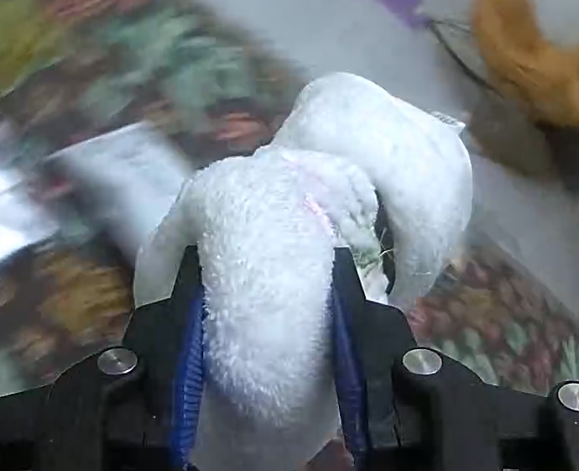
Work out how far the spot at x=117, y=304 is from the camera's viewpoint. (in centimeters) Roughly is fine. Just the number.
31
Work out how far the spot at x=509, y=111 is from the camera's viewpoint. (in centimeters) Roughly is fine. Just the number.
236
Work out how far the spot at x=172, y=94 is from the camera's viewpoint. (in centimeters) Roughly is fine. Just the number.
40
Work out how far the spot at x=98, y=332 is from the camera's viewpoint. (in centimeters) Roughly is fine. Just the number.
30
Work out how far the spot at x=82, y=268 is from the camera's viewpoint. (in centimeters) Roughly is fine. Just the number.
31
